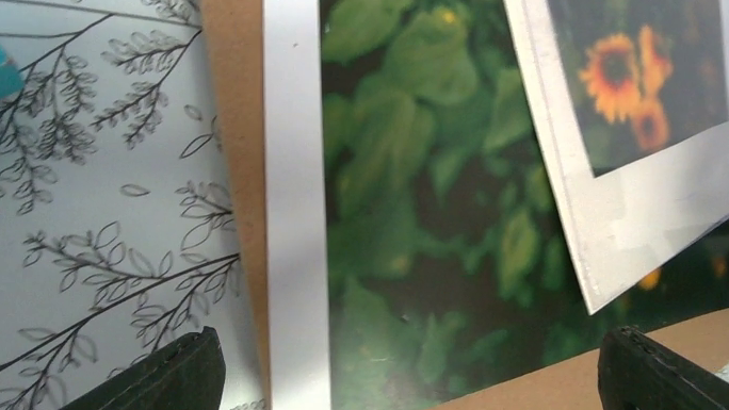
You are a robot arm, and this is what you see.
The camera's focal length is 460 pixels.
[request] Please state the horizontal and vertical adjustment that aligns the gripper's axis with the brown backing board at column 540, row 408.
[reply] You'd move 5 cm right and 8 cm down.
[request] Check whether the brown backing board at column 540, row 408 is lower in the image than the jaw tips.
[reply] Yes.
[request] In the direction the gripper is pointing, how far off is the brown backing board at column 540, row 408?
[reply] Estimated 5 cm.
